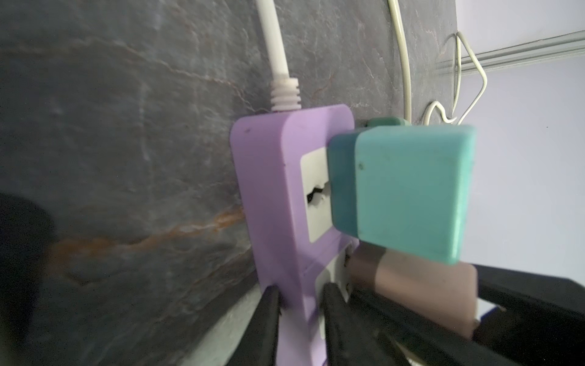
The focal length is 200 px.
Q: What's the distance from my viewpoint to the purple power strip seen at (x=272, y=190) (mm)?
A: 75 millimeters.
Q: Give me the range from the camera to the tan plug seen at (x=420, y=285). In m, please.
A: 0.076 meters.
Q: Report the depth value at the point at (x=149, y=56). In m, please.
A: 0.063 meters.
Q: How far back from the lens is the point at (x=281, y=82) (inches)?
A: 3.4 inches.
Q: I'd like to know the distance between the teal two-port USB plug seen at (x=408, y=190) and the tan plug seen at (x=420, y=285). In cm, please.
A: 3.7 centimeters.
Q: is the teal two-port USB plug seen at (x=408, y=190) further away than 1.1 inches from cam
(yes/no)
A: Yes.
